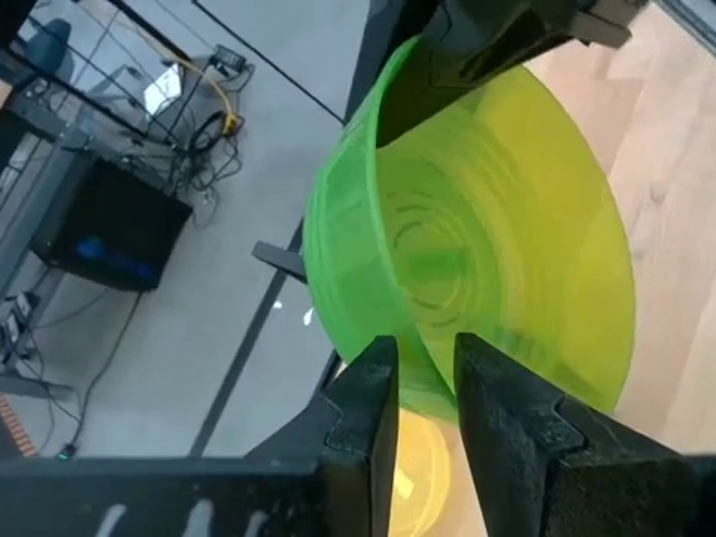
**Question:** Compute the norm of the vector from pixel (293, 340) to pixel (452, 239).
A: 3.5 ft
B: 5.2 ft
**Answer:** B

**Question:** Compute the norm of the vector from pixel (15, 378) to pixel (512, 430).
A: 9.0 ft
B: 5.1 ft
C: 16.0 ft
D: 2.9 ft
**Answer:** A

**Question:** Compute the norm of the vector from pixel (288, 391) to pixel (230, 399).
A: 0.9 ft
B: 0.3 ft
C: 0.5 ft
**Answer:** A

**Question:** Camera-to-pixel (452, 239) range?
A: 1.7 ft
B: 0.6 ft
C: 1.0 ft
D: 0.3 ft
**Answer:** B

